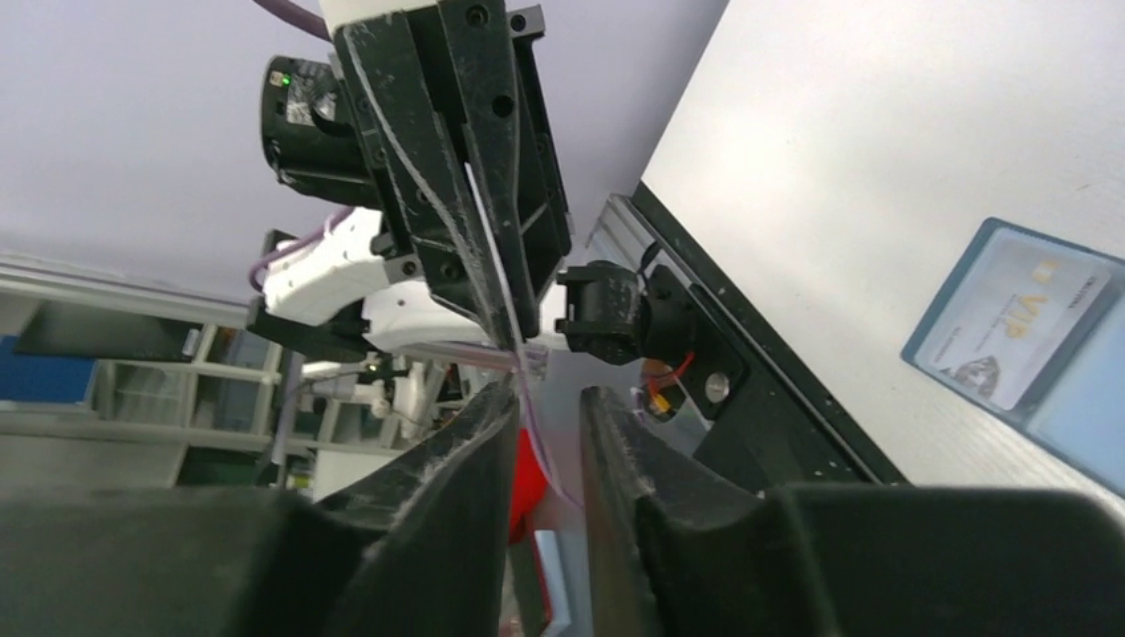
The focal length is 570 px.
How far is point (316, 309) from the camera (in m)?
0.483
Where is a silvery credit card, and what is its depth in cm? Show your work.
Location: (1032, 284)
Edges: (963, 391), (1058, 246)
Size in the image = sqrt((1058 - 963)^2 + (391 - 246)^2) = 173 px
Actual size: about 9.2 cm
Depth = focal length * actual size / size in the image = 570 * 9.2 / 173 = 30.3 cm
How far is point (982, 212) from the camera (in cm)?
35.8
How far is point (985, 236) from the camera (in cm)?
35.0
